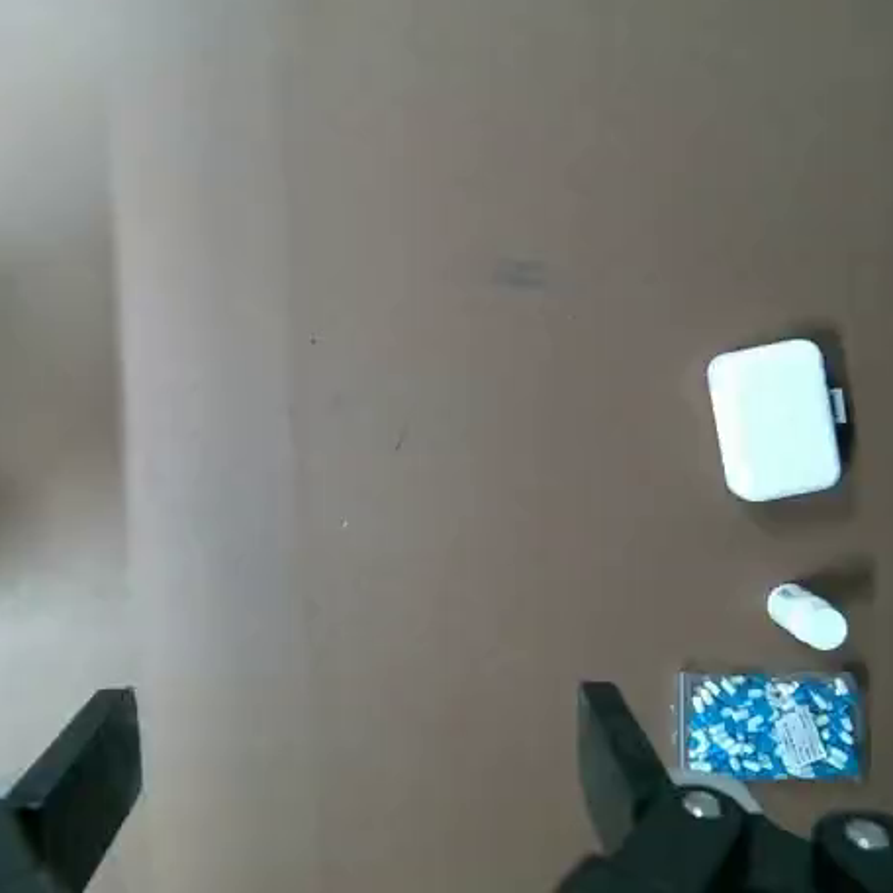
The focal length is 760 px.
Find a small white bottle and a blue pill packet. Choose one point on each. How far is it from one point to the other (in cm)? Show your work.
Small white bottle: at (798, 610), depth ≈ 53.5 cm
Blue pill packet: at (752, 727), depth ≈ 56.8 cm
Offset across the image ≈ 9.8 cm
Depth offset = 56.8 - 53.5 = 3.3 cm
Distance = √(offset across the image² + depth offset²) = √(9.8² + 3.3²) = 10.3 cm
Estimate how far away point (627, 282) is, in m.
0.561
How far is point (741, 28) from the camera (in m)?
0.546
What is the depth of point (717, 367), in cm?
54.8
